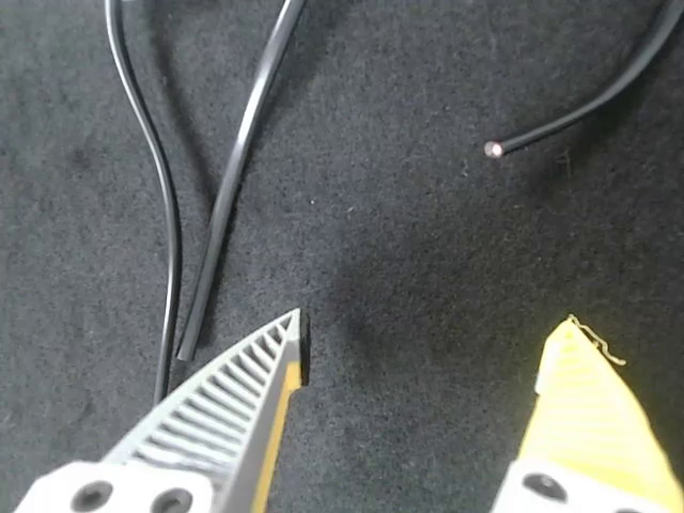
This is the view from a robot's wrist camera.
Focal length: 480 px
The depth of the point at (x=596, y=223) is 12.8cm.
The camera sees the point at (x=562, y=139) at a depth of 12.9cm.
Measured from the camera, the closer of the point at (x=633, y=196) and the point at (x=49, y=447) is the point at (x=633, y=196).
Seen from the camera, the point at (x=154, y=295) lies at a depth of 15.9cm.
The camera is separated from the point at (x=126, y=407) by 16.3cm.
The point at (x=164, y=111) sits 15.6cm from the camera.
